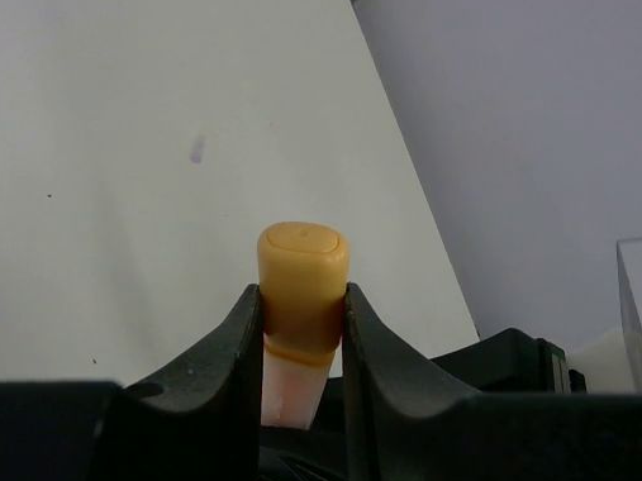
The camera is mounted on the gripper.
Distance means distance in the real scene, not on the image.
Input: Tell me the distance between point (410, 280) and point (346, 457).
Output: ~21.3 inches
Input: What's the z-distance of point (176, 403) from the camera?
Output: ~2.7 inches
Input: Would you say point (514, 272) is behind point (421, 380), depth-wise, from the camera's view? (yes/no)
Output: Yes
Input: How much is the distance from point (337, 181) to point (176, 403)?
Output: ~23.4 inches
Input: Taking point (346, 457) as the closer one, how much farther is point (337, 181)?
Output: ~19.2 inches
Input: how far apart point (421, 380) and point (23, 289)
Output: ~14.2 inches
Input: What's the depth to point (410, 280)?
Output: ~27.2 inches
